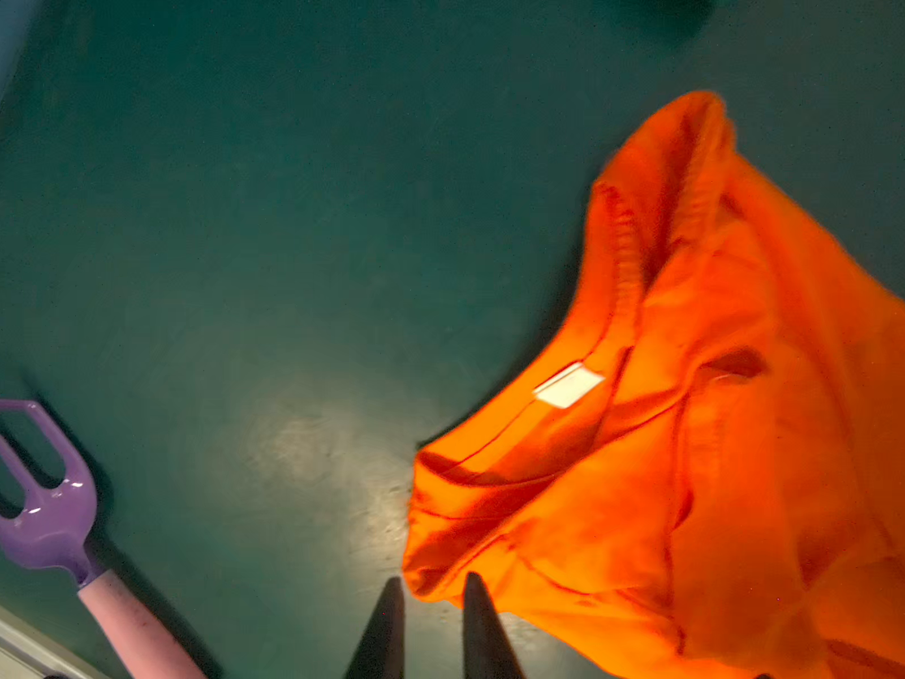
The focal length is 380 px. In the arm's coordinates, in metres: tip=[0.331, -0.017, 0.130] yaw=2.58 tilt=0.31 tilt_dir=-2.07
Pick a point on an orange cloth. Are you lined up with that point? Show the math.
Orange cloth: at (731, 521)
Spot straight below the gripper: (434, 415)
Offset right in the image ≈ 0.151 m
Offset up in the image ≈ -0.042 m
Image right, in the arm's axes = (cos(yaw), sin(yaw)) = (cos(2.58), sin(2.58)) = (-0.846, 0.533)
Image up, in the arm's axes = (-sin(yaw), cos(yaw)) = (-0.533, -0.846)
Move = offset right · image right + offset up · image up = 0.151 · (-0.846, 0.533) + (-0.042) · (-0.533, -0.846) = (-0.105, 0.116) m
Goal = tip + move = (0.331, -0.017) + (-0.105, 0.116) = (0.226, 0.099) m
Distance to move = √((-0.105)² + 0.116²) = 0.156 m
Lined up (within 0.02 m)? 0.156 ≥ 0.02, so no
